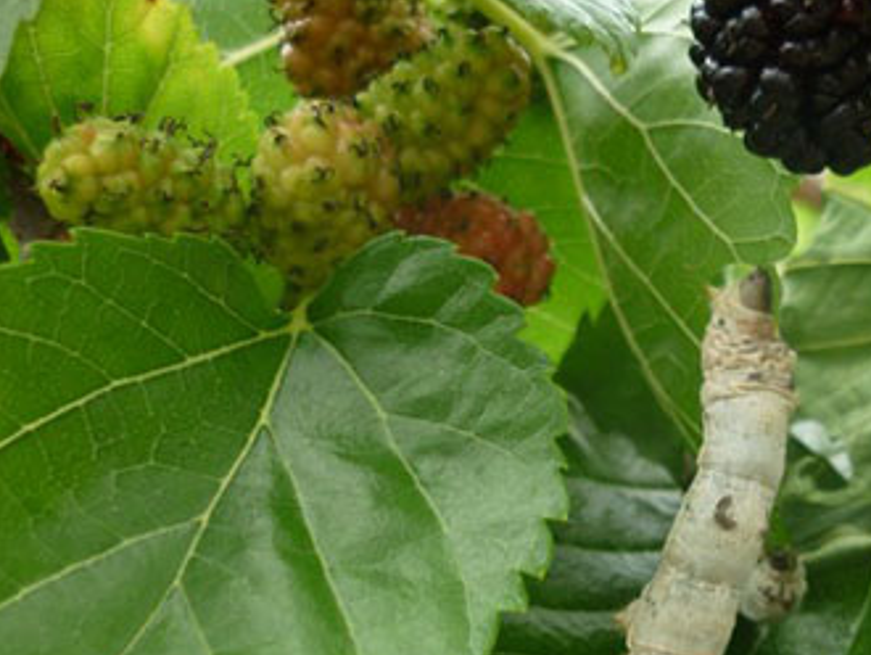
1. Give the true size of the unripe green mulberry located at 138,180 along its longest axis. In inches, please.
Probably 0.7 in.
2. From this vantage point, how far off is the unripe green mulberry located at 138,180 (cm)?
Somewhere near 20.8 cm.
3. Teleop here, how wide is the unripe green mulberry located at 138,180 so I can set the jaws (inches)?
Somewhere near 0.3 in.
